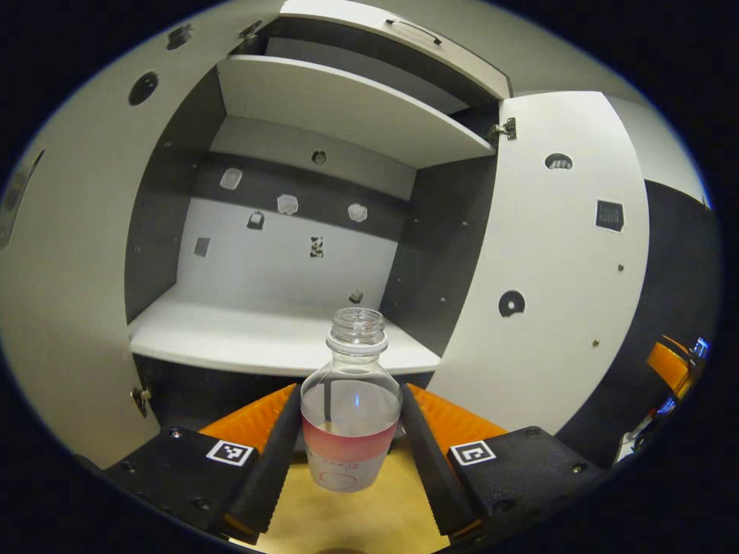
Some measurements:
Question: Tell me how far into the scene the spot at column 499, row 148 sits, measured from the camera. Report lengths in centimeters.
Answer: It's roughly 34 centimeters from the lens.

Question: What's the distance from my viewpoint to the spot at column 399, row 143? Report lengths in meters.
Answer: It's 0.47 meters away.

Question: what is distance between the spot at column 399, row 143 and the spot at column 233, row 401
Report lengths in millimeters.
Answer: Estimated: 696 millimeters.

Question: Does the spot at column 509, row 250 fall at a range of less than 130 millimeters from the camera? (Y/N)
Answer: N

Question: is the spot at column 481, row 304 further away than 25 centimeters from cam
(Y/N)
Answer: Y

